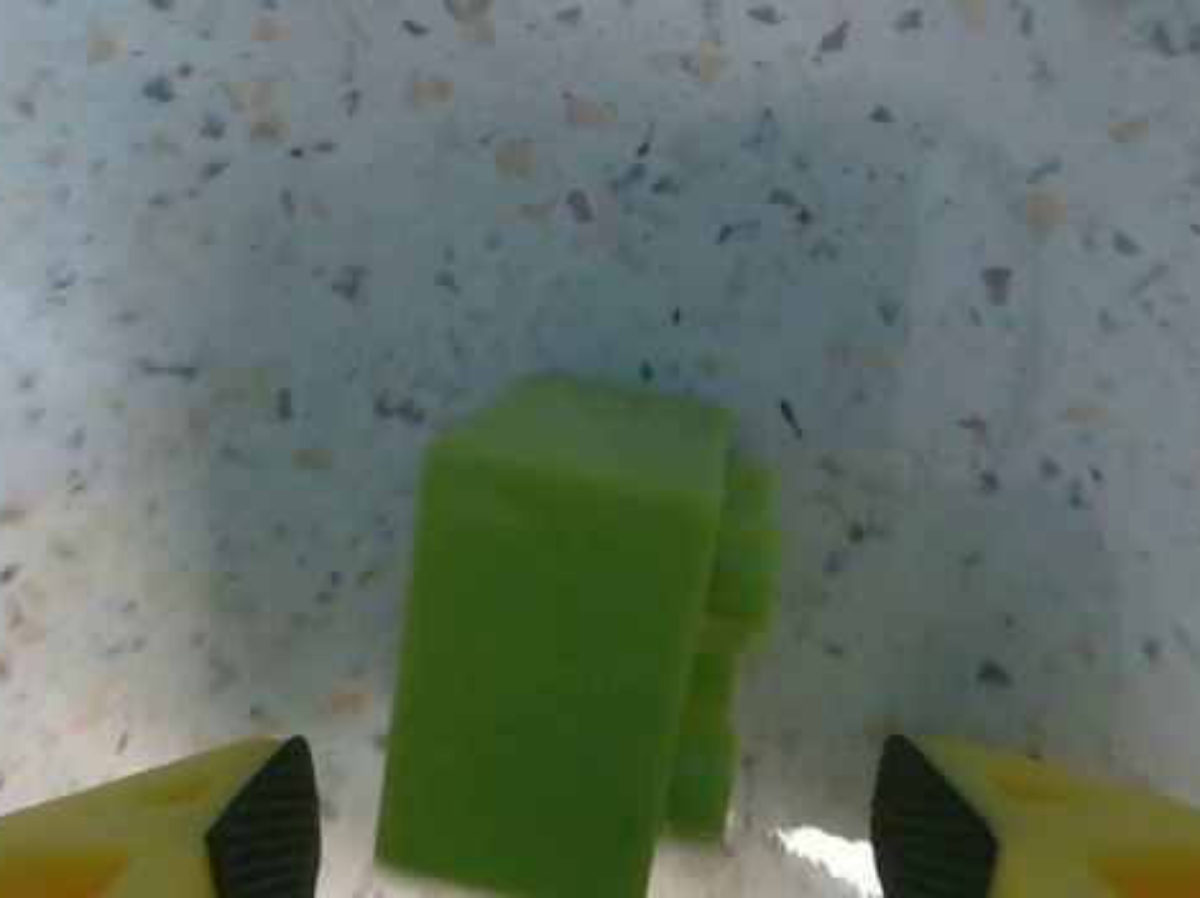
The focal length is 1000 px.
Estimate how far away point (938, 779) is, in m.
0.079
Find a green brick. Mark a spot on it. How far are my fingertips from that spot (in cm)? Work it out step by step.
Where the fingertips would meet: pixel (595, 789), depth ≈ 9.3 cm
Green brick: pixel (573, 542), depth ≈ 6.2 cm
Forward = object depth - fingertip depth = 6.2 - 9.3 = -3.1 cm
Right of the fingertips ≈ -0.2 cm
Down from the fingertips ≈ -2.7 cm
Distance = √(forward² + right² + down²) = √((-3.1)² + (-0.2)² + (-2.7)²) = 4.1 cm
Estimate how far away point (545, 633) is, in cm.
6.3
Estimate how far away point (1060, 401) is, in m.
0.086
